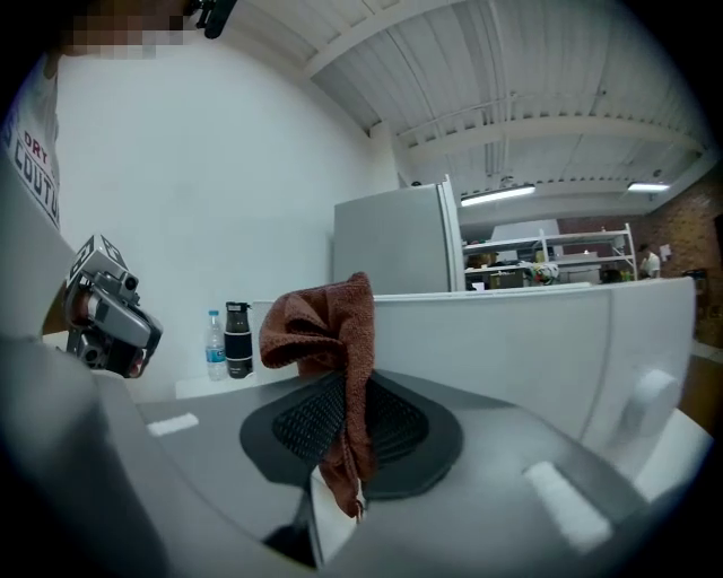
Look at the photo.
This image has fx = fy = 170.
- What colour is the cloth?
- Reddish brown.
- Which is farther out, the surface at 455,142 or the surface at 340,330?
- The surface at 455,142, it's more distant.
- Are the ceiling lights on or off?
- The ceiling lights are on.
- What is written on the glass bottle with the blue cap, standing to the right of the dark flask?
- The bottle is left of the flask.
- checking depth order, the cloth near 329,338 or the surface at 223,381 nearer the camera?
- The cloth near 329,338 is nearer the lens.
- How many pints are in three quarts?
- Six pints.
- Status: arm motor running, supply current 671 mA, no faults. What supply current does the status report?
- 671 mA
